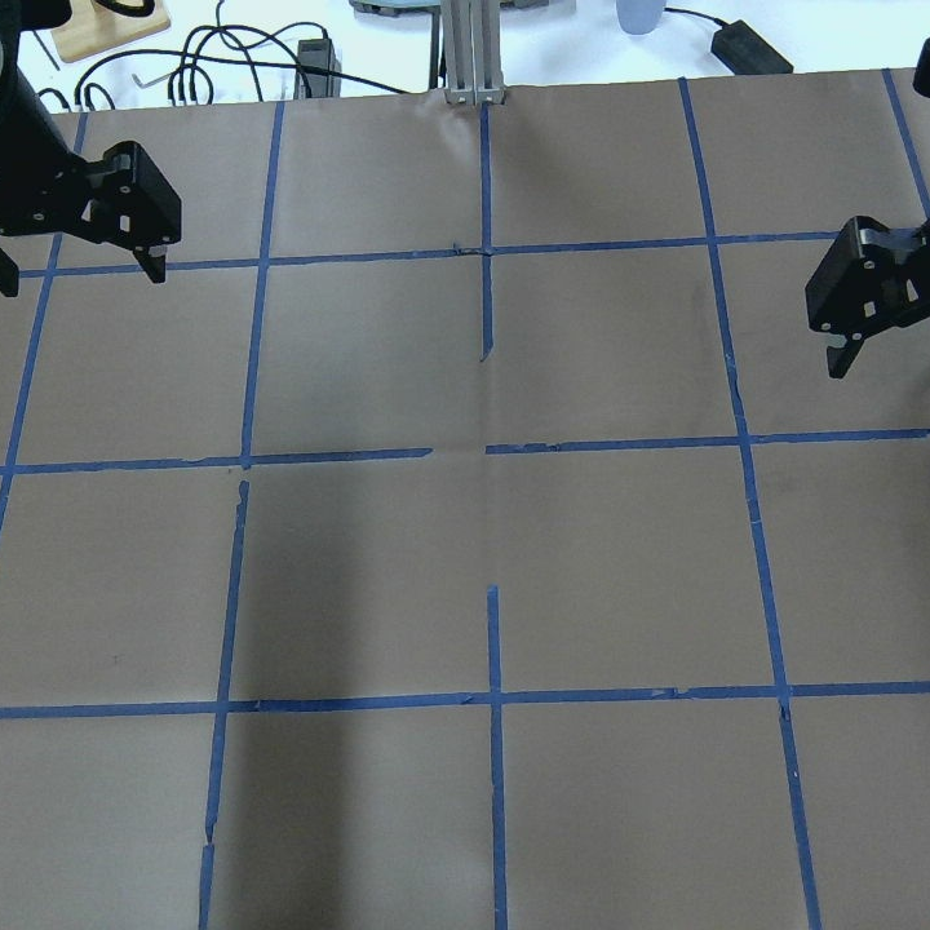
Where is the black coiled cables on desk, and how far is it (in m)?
(302, 47), 1.216 m
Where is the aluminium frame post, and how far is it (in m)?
(472, 40), 0.985 m
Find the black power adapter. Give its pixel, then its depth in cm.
(736, 47), 116.2 cm
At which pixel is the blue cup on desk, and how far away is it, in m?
(636, 17), 1.189 m
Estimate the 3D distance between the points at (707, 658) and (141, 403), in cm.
61.0
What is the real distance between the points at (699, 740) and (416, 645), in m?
0.256
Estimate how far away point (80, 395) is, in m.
0.940
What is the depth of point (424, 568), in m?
0.836
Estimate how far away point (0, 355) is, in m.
0.959
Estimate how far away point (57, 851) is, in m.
0.751
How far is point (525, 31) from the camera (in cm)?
122.8
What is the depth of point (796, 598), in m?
0.805
